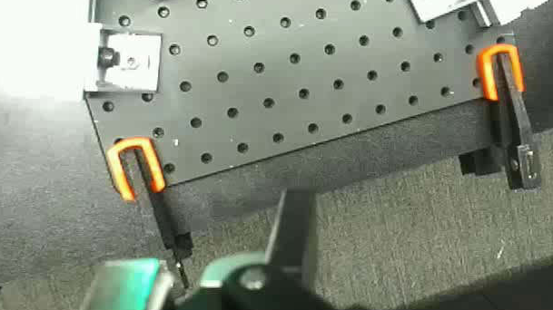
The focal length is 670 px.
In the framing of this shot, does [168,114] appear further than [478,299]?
No

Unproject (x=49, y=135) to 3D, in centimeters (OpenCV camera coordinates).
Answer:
(-15.8, -1.4, 50.3)

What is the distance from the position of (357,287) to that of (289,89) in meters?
0.910

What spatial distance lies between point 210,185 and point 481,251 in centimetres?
98.9

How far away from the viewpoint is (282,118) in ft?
1.681

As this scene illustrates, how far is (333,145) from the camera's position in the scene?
52.5cm

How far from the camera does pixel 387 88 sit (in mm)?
516

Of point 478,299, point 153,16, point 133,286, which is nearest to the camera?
point 133,286

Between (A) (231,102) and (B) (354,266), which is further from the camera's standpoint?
(B) (354,266)

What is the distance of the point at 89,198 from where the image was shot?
512 millimetres

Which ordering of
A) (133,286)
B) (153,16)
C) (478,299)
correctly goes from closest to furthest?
1. (133,286)
2. (153,16)
3. (478,299)

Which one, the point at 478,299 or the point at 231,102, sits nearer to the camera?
the point at 231,102

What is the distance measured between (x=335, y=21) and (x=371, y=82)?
54mm

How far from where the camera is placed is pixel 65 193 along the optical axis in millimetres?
511

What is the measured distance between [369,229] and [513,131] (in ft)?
2.715

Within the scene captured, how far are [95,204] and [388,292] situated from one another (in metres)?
0.948

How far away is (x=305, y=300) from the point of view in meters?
0.111

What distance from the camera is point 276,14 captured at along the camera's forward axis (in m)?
0.499

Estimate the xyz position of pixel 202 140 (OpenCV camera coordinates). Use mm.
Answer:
(-53, -11, 509)

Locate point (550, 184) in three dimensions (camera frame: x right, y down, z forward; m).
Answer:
(0.585, 0.064, 1.358)

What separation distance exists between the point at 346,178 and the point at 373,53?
0.102 m

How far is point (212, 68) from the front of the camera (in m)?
0.502

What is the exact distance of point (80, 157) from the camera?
50.7 cm
